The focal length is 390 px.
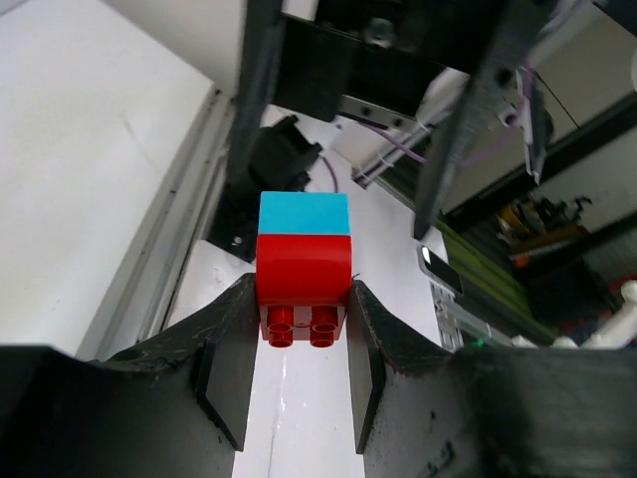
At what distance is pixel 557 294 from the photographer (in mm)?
3865

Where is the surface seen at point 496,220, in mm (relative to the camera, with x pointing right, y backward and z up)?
(2106, -4615, 261)

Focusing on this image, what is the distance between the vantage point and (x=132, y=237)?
1.435 feet

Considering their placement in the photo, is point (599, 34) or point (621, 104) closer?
point (621, 104)

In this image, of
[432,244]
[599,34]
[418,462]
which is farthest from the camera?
[599,34]

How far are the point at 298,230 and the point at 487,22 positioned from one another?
0.452ft

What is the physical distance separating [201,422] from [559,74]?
13.147 feet

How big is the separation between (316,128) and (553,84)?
3.571 meters

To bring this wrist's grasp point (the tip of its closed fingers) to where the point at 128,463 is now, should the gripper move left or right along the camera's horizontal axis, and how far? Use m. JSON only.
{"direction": "left", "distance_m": 0.020}

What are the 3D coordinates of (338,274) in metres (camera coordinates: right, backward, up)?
(0.007, -0.131, -0.011)

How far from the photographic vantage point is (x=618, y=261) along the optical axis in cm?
375.3

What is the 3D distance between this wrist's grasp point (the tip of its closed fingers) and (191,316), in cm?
5.6

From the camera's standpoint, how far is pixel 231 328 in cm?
9.6

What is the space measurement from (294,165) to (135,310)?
0.785 feet

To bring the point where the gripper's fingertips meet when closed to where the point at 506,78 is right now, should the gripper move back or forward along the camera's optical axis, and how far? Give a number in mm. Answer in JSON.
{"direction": "forward", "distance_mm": 23}

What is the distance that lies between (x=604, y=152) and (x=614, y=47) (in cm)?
96.5

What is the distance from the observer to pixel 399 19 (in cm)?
18.7

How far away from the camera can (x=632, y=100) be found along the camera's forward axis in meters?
2.689

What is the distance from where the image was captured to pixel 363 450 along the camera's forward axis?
90 mm

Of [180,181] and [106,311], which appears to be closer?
[106,311]

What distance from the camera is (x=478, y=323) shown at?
33.63 inches

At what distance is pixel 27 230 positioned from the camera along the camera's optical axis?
1.200 feet

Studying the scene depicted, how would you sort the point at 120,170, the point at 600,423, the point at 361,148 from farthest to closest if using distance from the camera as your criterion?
the point at 361,148
the point at 120,170
the point at 600,423

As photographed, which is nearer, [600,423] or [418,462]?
[600,423]

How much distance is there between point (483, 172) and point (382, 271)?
3167mm

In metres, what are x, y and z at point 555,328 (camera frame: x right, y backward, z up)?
(2.447, -3.993, -0.881)

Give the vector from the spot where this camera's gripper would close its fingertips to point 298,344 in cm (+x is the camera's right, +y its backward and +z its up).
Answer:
(-2.1, -36.8, -11.8)
